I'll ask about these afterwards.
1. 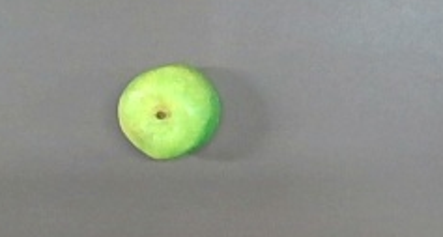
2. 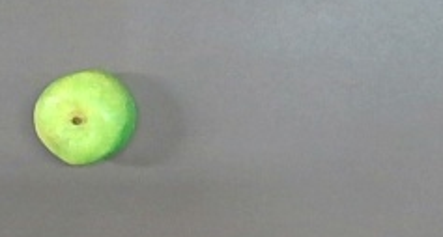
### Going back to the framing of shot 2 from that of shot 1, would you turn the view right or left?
right

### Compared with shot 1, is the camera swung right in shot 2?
yes

